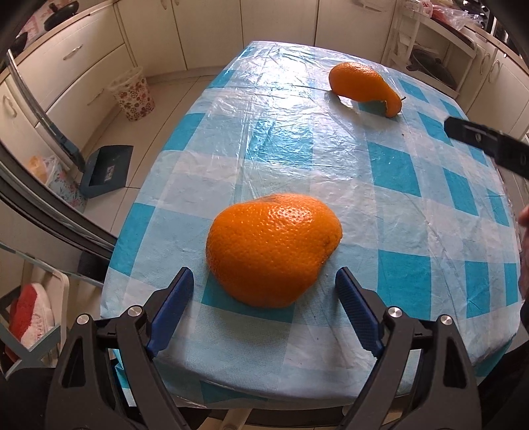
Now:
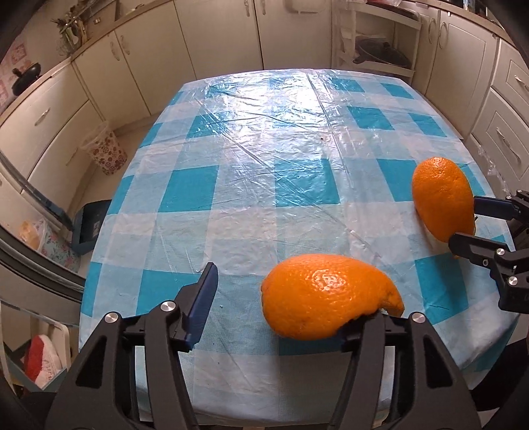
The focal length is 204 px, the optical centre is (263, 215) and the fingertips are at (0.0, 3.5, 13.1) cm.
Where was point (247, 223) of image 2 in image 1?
[350, 192]
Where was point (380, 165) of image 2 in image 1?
[445, 174]
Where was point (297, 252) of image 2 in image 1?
[392, 232]
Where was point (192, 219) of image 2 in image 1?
[290, 175]
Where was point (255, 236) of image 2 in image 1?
[358, 207]
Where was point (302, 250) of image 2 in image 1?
[396, 230]
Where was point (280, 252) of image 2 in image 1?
[380, 229]
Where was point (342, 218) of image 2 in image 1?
[423, 210]
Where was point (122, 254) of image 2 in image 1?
[189, 198]
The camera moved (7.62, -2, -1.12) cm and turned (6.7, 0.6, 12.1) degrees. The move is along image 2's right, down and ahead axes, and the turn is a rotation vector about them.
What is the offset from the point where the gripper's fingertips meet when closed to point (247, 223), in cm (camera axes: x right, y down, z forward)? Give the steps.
Match in image 1: (350, 192)
Lens distortion: small
With the camera's turn undone = (350, 192) rotated by (-6.7, -0.6, -12.1) degrees = (342, 199)
Parallax in x = 342 - 247 = 95 px
Pixels from centre = 342 - 263 = 79 px
Depth = (focal length * move right - pixels from centre * move ahead) / parallax = (204 * 7.62 - 79 * (-1.12)) / 95 = (1554.48 - (-88.48)) / 95 = 1642.96 / 95 = 17.3 cm
Right of the camera = (x - centre x) * depth / focal length = (247 - 263) * 17.3 / 204 = -1.4 cm
Down from the camera = (y - centre y) * depth / focal length = (223 - 215) * 17.3 / 204 = 0.7 cm
Offset = (right, down, depth) - fingertips = (-1.4, 0.7, 17.3) - (0.0, 3.5, 13.1) = (-1.4, -2.8, 4.2) cm
Would closing now pinch that exact spot? no
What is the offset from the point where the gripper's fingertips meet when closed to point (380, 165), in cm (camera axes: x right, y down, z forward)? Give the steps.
Match in image 1: (445, 174)
Lens distortion: too large to triangulate
Estimated depth ~ 18.3 cm
Right of the camera ~ 12.3 cm
Down from the camera ~ -5.2 cm
Offset = (right, down, depth) - fingertips = (12.3, -5.2, 18.3) - (0.0, 3.5, 13.1) = (12.3, -8.7, 5.2) cm
Would closing now pinch that exact spot? no
